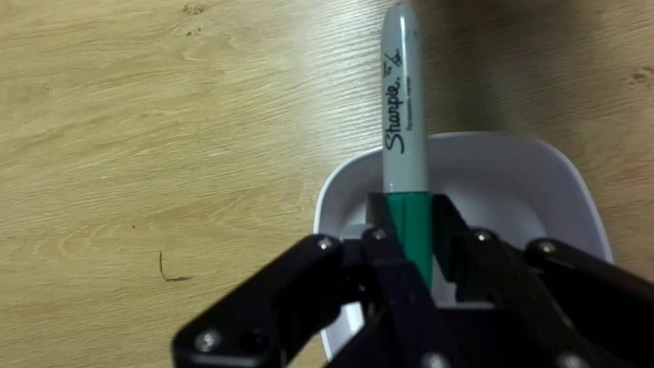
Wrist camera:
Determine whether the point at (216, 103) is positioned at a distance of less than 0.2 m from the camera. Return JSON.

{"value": false}

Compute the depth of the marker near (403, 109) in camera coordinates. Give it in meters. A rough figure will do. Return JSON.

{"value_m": 0.17}

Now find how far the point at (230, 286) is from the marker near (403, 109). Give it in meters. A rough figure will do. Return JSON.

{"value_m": 0.23}

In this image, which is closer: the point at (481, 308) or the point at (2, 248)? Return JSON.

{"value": "point at (481, 308)"}

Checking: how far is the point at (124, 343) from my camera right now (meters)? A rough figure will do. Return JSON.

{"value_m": 0.34}

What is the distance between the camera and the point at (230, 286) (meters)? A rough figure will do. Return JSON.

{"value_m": 0.33}

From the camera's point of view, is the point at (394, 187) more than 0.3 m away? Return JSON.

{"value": false}

